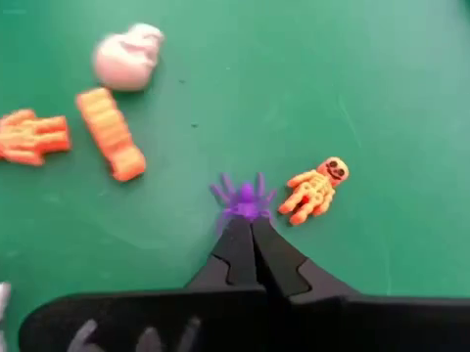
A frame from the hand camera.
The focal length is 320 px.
Which side of the white skull is the orange skeleton not on, right or left?
Answer: Left.
From the camera's view, is it untrue that the white skull is not to the right of the purple spider?
Answer: No.
Would a gripper starting at the left edge of the image have more or less risk of hitting the orange skeleton than one at the right edge?
Answer: Less.
